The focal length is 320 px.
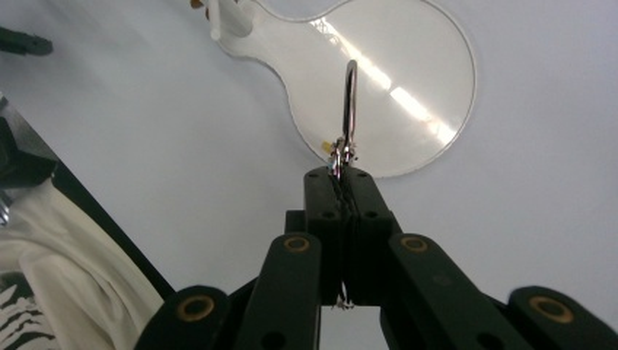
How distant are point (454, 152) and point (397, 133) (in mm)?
57

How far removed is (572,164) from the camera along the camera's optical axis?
277mm

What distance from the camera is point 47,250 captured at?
1.430ft

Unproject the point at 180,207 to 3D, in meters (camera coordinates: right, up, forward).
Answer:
(-0.142, -0.037, 0.351)

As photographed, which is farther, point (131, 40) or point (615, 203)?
point (131, 40)

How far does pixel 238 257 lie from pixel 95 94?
0.247 m

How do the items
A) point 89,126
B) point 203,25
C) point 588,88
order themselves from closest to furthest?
point 588,88
point 203,25
point 89,126

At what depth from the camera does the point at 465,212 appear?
29.7 centimetres

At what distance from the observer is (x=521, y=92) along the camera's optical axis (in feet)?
0.919

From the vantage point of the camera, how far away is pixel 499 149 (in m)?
0.287

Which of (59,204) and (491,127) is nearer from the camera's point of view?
(491,127)

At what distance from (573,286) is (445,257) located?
315mm

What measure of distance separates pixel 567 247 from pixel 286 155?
0.896 ft

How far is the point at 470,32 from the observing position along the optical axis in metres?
0.284

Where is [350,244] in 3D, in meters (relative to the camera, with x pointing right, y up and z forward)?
(0.012, -0.019, 0.087)

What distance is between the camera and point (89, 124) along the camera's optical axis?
0.363 m

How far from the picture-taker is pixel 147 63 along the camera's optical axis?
343mm

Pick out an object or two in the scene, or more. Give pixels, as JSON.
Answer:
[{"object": "ring", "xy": [350, 102]}]
